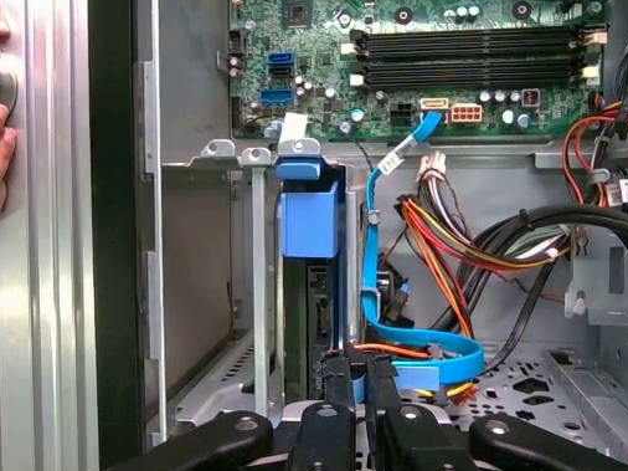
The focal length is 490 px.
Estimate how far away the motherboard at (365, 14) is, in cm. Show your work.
Actual span ≈ 24.7 cm
Opposite edges: (231, 14), (606, 14)
Span in the image = 606 − 231 = 375 px
Depth = focal length × actual span / span in the image = 490 × 24.7 / 375 = 32.3 cm
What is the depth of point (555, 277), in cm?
32.9
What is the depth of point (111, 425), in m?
0.198
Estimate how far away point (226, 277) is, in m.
0.351
